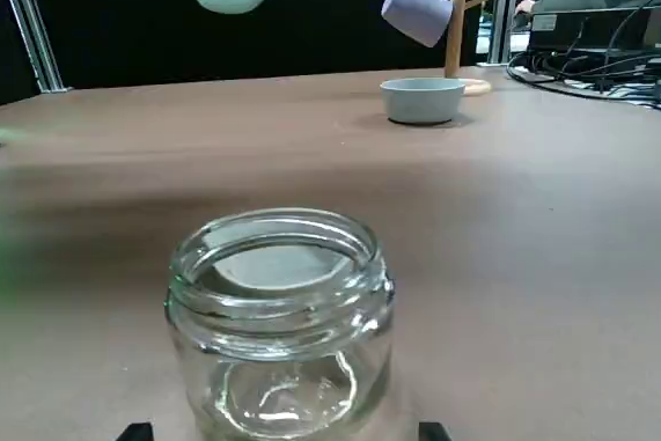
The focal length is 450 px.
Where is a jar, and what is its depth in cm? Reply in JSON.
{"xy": [280, 298], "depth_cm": 18.6}
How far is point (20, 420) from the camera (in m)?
0.18
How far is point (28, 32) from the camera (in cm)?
105.2
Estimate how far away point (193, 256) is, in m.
0.21
